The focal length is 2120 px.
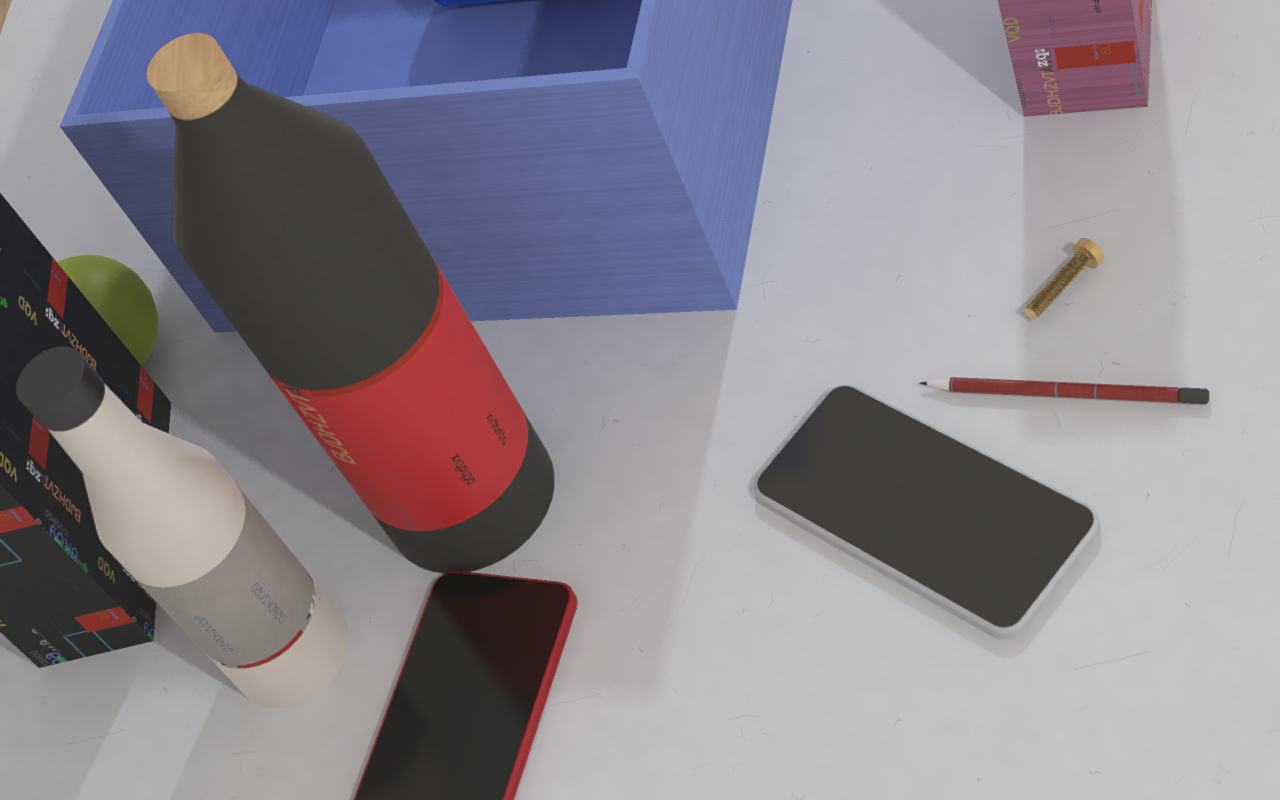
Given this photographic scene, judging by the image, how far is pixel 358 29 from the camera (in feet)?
4.181

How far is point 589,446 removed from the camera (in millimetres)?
1043

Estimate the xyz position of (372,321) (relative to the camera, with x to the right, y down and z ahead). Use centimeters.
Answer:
(-11.1, -3.3, 87.9)

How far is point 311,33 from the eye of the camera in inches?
49.87

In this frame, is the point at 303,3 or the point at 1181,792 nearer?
the point at 1181,792

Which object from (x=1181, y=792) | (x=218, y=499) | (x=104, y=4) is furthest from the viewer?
(x=104, y=4)

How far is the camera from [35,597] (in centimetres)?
101.4

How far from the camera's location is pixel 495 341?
110.1 centimetres

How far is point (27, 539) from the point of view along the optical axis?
97.6 cm

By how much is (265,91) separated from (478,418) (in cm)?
19.1

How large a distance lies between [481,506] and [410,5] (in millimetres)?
410

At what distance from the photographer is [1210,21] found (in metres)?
1.083

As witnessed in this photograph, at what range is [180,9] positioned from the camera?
112.9cm

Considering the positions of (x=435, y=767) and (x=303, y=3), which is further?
(x=303, y=3)

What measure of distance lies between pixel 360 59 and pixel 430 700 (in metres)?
0.448

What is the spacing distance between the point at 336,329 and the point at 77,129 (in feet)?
0.798

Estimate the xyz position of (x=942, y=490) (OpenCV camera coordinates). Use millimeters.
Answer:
(137, 41, 958)

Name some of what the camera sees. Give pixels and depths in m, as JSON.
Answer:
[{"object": "bolt", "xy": [1066, 275], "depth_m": 1.004}, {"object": "phone", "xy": [928, 510], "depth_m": 0.954}]
